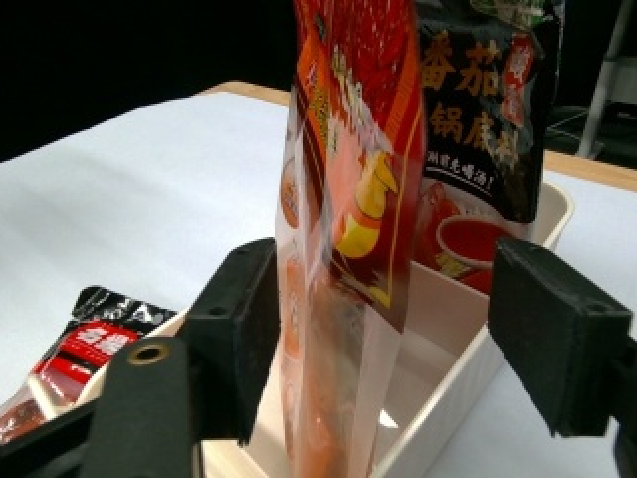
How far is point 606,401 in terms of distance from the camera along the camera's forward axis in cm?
6.9

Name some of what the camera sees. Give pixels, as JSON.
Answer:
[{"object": "orange packet", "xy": [349, 200]}]

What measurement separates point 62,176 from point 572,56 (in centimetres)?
199.5

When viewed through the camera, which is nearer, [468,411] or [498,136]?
[498,136]

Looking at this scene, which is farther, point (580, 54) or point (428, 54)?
point (580, 54)

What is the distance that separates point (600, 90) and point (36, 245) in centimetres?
167.6

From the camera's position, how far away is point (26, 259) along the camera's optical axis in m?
0.39

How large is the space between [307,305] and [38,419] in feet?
0.73

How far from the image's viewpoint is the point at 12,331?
320 mm

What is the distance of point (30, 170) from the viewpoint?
1.715 feet

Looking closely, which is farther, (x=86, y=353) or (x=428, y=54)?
(x=86, y=353)

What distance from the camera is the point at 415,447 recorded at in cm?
14.1

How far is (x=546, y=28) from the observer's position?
0.466ft

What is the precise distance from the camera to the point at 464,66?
0.594ft

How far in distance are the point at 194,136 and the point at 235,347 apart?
0.52 metres

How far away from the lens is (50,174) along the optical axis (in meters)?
0.51

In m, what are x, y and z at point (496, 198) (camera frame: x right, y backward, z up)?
(0.080, -0.188, 0.018)

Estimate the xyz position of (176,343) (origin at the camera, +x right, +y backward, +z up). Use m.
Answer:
(-0.022, -0.068, -0.016)
